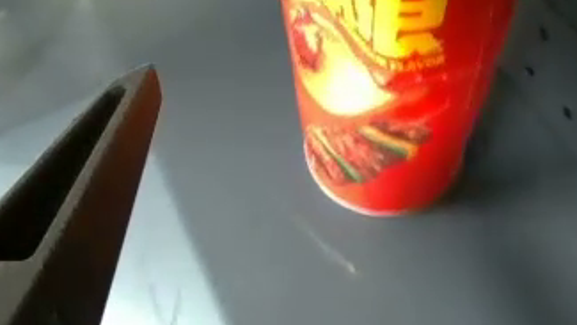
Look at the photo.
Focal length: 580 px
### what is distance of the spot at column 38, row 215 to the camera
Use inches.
Close to 3.5 in.

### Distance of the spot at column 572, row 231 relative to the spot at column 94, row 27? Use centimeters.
Close to 24.9 cm.

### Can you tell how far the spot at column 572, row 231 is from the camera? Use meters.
It's roughly 0.228 m from the lens.

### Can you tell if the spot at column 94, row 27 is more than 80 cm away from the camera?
no

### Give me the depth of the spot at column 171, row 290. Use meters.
It's 0.238 m away.

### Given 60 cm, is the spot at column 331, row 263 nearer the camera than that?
yes

